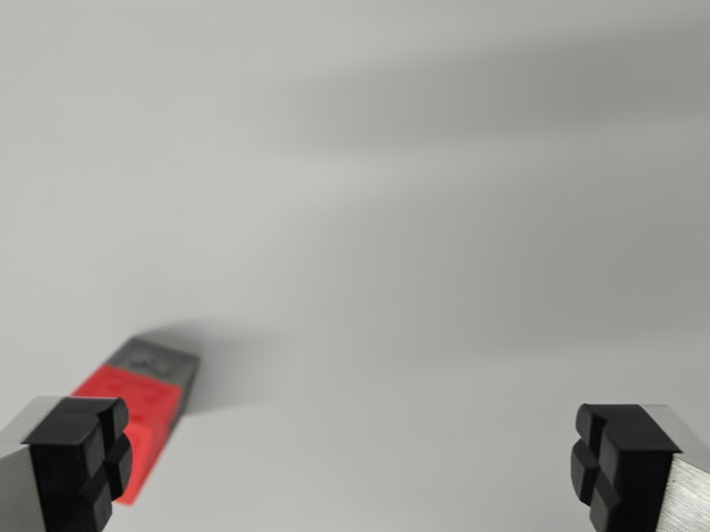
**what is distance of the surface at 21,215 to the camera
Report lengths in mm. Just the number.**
400

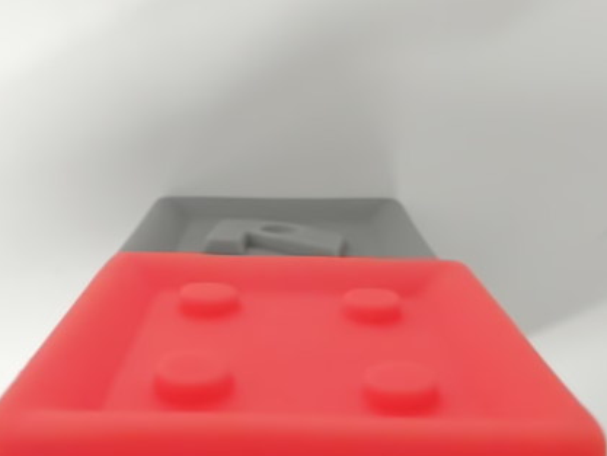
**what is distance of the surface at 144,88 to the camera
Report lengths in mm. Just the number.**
159

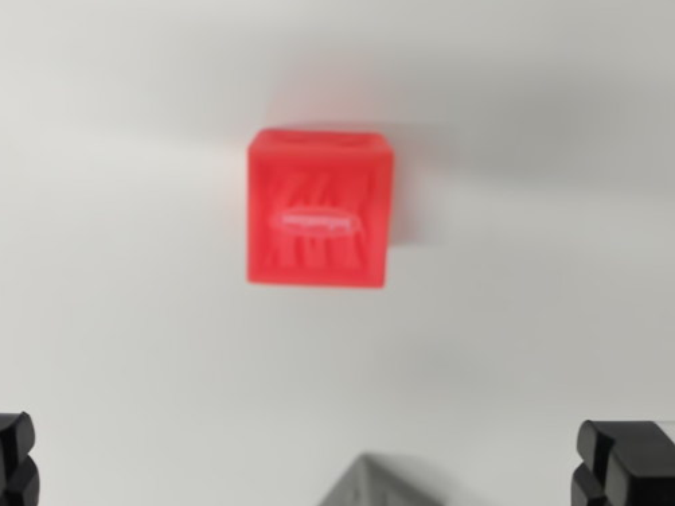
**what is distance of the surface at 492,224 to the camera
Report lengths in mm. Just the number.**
312

